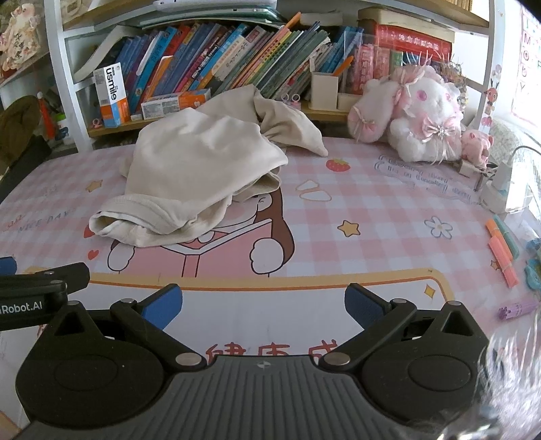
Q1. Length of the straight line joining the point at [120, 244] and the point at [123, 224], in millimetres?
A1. 27 mm

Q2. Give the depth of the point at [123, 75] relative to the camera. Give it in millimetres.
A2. 450 mm

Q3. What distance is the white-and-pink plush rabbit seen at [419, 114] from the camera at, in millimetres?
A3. 331 mm

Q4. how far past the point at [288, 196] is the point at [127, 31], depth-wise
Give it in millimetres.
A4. 71 mm

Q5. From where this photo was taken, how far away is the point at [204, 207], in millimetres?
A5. 250 mm

